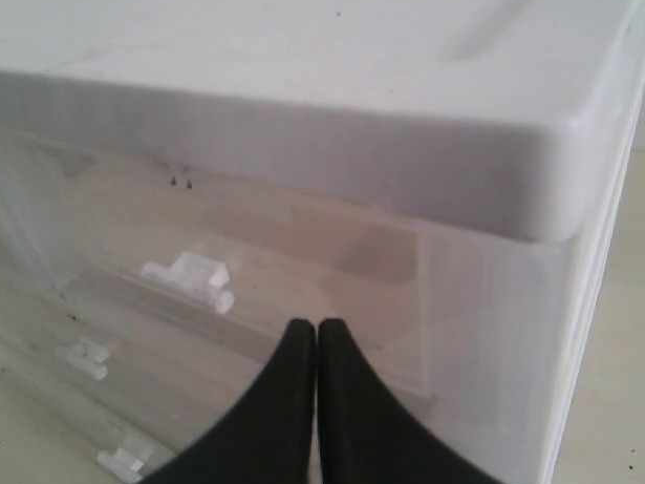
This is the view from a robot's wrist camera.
The image puts the spot at (326,324) at a depth of 113 millimetres.
The spot at (603,407) appears at a camera distance of 285 millimetres.
Between the spot at (248,464) and the spot at (159,413), the one that lies farther from the camera is the spot at (159,413).
The spot at (27,363) sits 375 millimetres from the camera.
Going straight from the spot at (159,413) to the spot at (248,464) covers 287 millimetres.
The spot at (360,438) appears at a camera distance of 72 millimetres.
